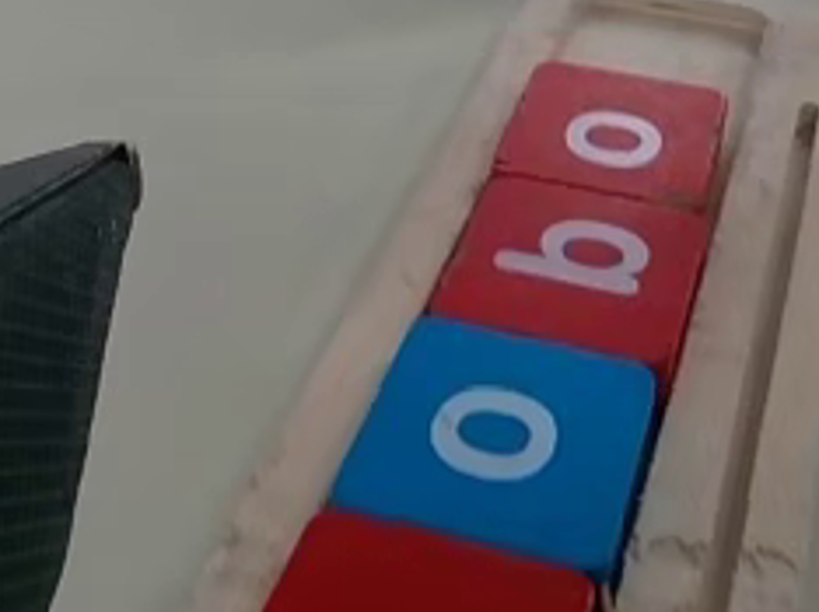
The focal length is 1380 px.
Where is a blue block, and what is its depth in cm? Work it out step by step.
Position in the image: (505, 442)
Edge pixels: (375, 404), (638, 477)
Apparent size = √((638 - 375)² + (477 - 404)²) = 273 px
Physical size ≈ 2.9 cm
Distance = focal length × physical size / apparent size = 1380 × 2.9 / 273 = 14.7 cm
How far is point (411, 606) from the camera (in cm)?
12.7
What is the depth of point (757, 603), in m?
0.135
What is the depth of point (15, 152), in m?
0.202
